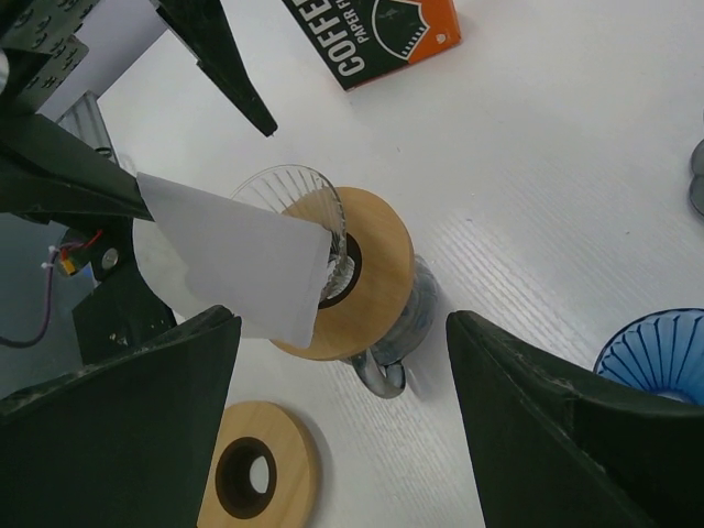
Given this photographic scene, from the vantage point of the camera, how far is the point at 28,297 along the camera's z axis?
24.28 inches

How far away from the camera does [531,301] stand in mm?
324

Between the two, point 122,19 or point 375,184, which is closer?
point 375,184

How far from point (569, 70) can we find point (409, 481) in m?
0.365

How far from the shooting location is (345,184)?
1.434 ft

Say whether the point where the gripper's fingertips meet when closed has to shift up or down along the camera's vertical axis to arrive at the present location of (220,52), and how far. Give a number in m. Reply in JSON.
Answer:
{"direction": "up", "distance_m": 0.099}

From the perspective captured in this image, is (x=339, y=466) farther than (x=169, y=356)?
Yes

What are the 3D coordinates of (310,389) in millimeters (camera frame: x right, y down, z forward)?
(-34, 113, 378)

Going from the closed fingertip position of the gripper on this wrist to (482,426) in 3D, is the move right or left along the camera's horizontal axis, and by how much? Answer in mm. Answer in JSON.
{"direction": "right", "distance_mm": 37}

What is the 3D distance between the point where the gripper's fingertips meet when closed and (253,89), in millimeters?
110

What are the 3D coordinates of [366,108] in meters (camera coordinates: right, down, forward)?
(0.019, -0.162, 0.459)

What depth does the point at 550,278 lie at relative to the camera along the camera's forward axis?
323 millimetres

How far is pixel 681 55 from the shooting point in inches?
13.24

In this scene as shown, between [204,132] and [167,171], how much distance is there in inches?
2.81

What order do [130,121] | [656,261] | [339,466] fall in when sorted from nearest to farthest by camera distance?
1. [656,261]
2. [339,466]
3. [130,121]

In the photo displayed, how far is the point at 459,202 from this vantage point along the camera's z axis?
37.6cm

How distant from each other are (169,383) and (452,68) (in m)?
0.423

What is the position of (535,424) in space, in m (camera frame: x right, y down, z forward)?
(0.035, 0.031, 0.080)

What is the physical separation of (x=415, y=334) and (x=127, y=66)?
71.3 cm

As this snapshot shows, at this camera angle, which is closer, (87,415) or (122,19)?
(87,415)

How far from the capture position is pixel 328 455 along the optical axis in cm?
35.1

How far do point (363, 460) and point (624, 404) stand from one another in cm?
30.6

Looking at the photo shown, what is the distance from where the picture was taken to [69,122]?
2.406 ft

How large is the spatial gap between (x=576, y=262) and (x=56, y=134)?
33.0cm

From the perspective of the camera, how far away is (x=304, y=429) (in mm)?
356

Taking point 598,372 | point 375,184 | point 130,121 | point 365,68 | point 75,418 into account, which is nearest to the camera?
point 75,418

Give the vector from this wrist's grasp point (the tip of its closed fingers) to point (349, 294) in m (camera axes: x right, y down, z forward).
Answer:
(0.002, 0.003, 0.123)
